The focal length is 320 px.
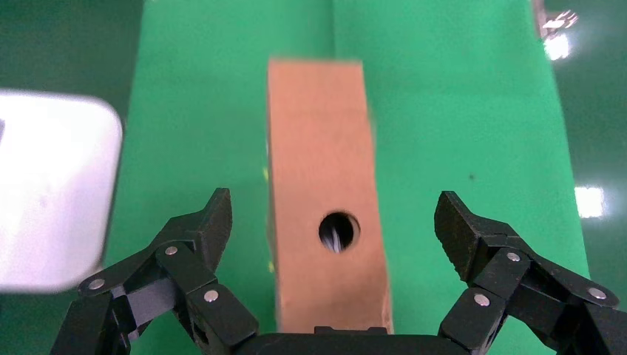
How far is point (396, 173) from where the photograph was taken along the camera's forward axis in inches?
16.63

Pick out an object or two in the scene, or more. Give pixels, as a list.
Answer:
- box (325, 193)

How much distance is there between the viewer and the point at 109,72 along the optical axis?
0.433 meters

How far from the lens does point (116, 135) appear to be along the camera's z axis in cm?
41.1

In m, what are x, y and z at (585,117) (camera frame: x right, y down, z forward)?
(0.384, -0.091, 0.454)

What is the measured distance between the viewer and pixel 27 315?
370mm

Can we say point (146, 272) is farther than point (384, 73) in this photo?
No

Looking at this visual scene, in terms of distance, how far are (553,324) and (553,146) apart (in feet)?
1.445

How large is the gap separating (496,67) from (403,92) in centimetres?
14.5

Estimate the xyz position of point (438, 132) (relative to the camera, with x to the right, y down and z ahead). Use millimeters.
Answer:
(167, -66, 440)

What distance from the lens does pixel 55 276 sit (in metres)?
0.370

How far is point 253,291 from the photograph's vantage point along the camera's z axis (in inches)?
14.17

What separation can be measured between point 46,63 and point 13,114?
0.082m

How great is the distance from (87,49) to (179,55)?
13.1cm

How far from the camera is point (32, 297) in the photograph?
0.374m

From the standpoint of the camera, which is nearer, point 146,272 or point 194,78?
point 146,272

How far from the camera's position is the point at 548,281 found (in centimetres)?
9.5
